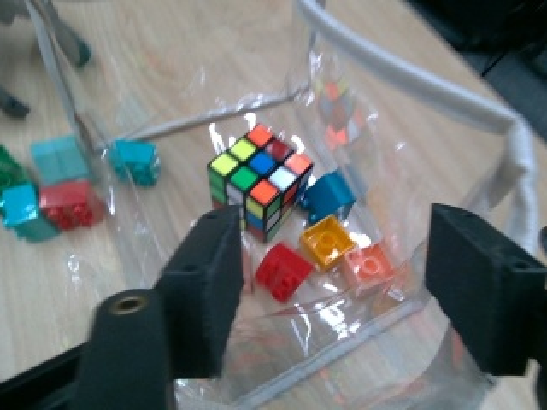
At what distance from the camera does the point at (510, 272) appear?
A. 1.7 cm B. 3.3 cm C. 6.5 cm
C.
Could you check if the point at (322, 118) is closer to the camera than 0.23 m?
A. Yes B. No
B.
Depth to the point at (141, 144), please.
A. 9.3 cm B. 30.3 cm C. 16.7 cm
B.
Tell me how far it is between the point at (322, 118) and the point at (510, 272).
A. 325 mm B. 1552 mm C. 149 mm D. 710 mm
A.
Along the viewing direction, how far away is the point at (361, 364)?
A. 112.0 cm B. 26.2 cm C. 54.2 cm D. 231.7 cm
B.
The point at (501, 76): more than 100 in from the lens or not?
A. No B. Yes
A.
